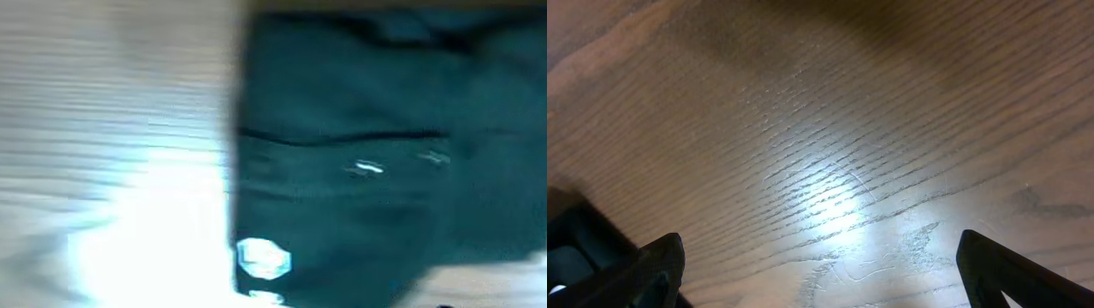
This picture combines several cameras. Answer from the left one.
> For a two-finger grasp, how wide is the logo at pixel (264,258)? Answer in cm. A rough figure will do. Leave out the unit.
3
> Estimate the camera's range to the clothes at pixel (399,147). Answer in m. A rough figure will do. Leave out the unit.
0.20
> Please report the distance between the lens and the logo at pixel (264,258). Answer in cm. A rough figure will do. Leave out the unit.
22
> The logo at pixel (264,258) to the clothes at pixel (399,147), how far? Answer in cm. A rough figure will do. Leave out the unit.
9
